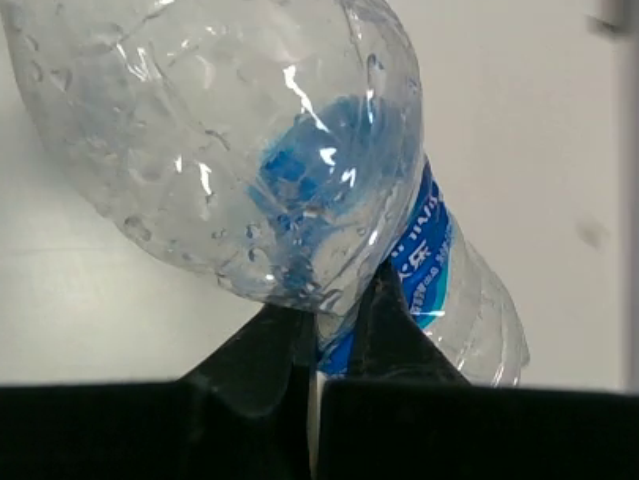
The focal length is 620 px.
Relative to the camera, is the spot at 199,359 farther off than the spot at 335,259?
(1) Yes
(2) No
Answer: (1) Yes
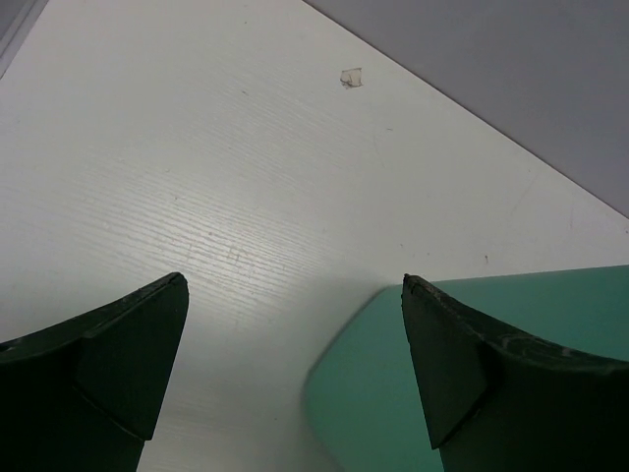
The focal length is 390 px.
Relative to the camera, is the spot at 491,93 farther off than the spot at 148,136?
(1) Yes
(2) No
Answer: (1) Yes
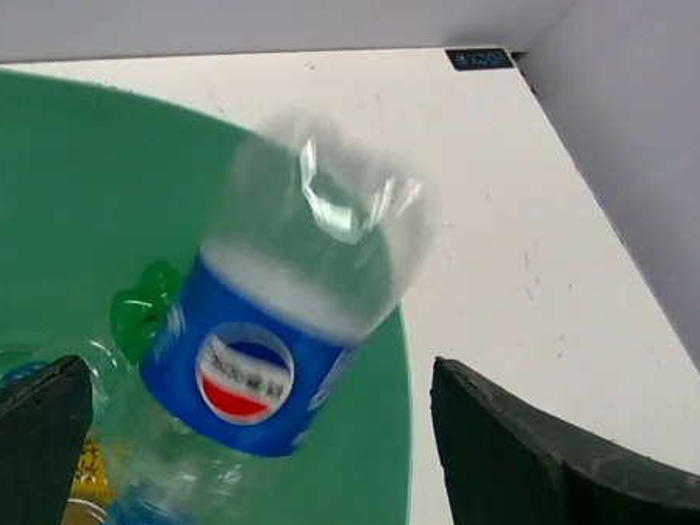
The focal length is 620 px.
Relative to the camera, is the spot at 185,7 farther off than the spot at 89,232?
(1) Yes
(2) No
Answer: (1) Yes
